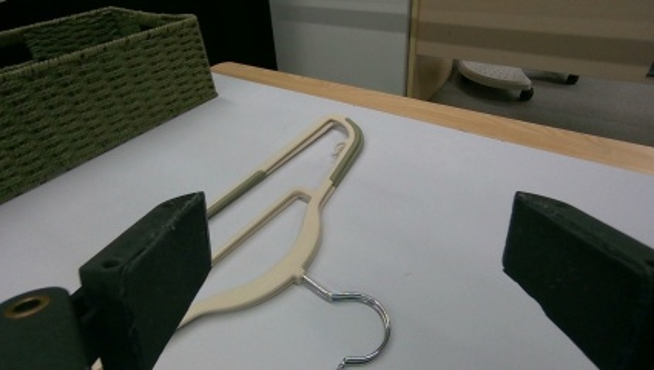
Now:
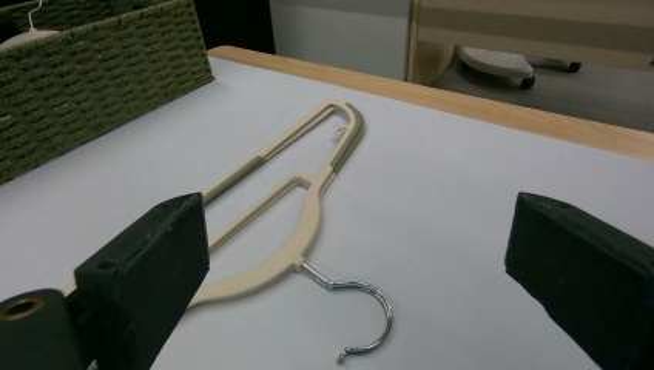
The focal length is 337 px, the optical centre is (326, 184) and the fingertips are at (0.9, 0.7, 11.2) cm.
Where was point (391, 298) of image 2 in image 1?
[389, 309]
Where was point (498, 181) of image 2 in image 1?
[494, 193]
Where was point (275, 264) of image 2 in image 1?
[276, 276]
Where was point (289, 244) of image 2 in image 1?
[289, 256]
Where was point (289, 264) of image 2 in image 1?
[289, 276]
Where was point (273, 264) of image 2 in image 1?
[274, 276]
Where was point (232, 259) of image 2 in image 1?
[233, 272]
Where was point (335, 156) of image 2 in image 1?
[335, 170]
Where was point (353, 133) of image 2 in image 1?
[353, 147]
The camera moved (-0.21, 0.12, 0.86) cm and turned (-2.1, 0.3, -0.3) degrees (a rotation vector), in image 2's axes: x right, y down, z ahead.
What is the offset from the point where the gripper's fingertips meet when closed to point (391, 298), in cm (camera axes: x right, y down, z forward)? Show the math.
In image 1: (389, 309)
Lens distortion: small
With the camera's turn undone = (389, 309) rotated by (2.1, -0.3, 0.3) degrees = (386, 295)
Disparity in x = 386 - 391 = -5 px, too small to triangulate
Estimated depth ≈ 22.6 cm
Right of the camera = (x - centre x) × depth / focal length = (391 - 326) × 22.6 / 337 = 4.4 cm
Down from the camera = (y - centre y) × depth / focal length = (298 - 184) × 22.6 / 337 = 7.6 cm
Offset = (right, down, depth) - fingertips = (4.4, 7.6, 22.6) - (0.9, 0.7, 11.2) = (3.5, 6.9, 11.4) cm
Is that point where the fingertips would close? no
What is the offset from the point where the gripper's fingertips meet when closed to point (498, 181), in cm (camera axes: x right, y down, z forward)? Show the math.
In image 1: (494, 193)
Lens distortion: small
With the camera's turn undone = (494, 193) rotated by (2.1, -0.3, 0.3) degrees = (492, 182)
Disparity in x = 492 - 498 = -6 px, too small to triangulate
Estimated depth ≈ 30.3 cm
Right of the camera = (x - centre x) × depth / focal length = (498 - 326) × 30.3 / 337 = 15.5 cm
Down from the camera = (y - centre y) × depth / focal length = (181 - 184) × 30.3 / 337 = -0.3 cm
Offset = (right, down, depth) - fingertips = (15.5, -0.3, 30.3) - (0.9, 0.7, 11.2) = (14.6, -1.0, 19.1) cm
Is that point where the fingertips would close? no
